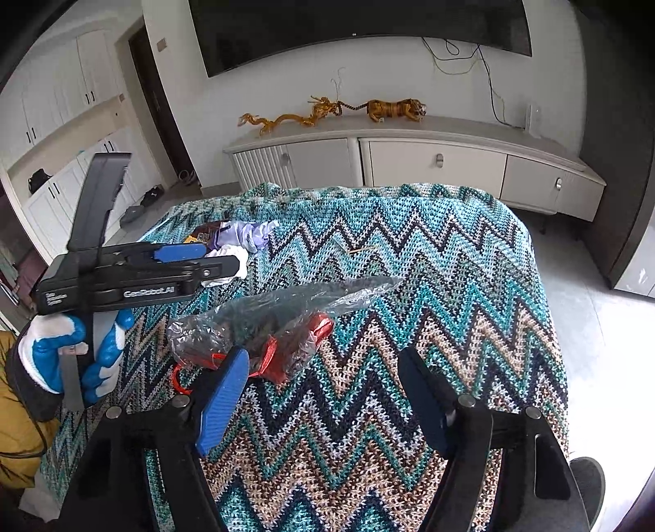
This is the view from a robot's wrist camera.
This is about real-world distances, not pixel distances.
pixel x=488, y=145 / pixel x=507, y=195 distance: 238 millimeters
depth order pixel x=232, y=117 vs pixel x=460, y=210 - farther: pixel x=232, y=117
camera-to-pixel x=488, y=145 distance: 684 millimeters
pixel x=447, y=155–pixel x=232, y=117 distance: 1145 millimeters
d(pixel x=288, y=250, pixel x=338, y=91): 1090 millimeters
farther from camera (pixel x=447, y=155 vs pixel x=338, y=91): pixel x=338, y=91
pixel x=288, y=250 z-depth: 269 millimeters
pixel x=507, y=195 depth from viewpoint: 795 millimeters
